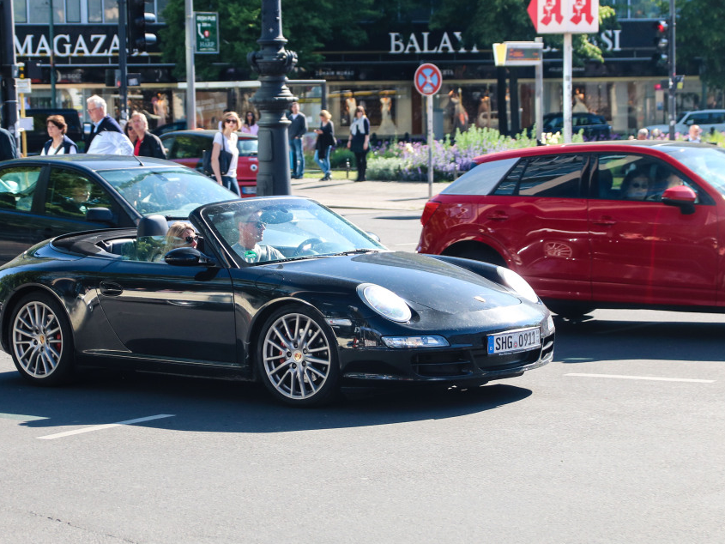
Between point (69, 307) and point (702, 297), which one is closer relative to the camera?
point (69, 307)

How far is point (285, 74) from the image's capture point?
47.8 feet

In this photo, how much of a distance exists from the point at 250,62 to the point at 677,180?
6.05 m

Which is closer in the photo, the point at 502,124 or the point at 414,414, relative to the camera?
the point at 414,414

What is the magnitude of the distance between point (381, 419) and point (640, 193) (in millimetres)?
4156

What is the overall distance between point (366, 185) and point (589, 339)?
2263 cm

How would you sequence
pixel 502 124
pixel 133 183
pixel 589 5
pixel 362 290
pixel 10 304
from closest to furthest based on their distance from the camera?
pixel 362 290 → pixel 10 304 → pixel 133 183 → pixel 589 5 → pixel 502 124

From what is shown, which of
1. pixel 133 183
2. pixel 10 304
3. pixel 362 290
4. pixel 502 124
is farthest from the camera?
pixel 502 124

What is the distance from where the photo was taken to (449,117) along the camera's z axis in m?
60.1

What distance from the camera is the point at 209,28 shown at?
3251 cm

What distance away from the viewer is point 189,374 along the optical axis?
831cm

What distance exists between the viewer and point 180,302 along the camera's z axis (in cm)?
827

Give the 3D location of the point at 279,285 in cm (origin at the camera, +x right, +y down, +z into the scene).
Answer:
(-51, 8, 788)

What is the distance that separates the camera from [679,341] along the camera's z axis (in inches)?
411

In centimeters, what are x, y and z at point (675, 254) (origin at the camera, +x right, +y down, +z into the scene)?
(252, -14, 1049)

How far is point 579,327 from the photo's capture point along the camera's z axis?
1148cm

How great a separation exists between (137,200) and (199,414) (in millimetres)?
3655

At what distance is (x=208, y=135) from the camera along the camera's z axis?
2710 cm

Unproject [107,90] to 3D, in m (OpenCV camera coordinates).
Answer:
(-11.11, -7.91, 55.86)

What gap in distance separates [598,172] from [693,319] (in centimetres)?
188

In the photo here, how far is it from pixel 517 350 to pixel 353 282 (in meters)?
1.09

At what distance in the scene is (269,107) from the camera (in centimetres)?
1461
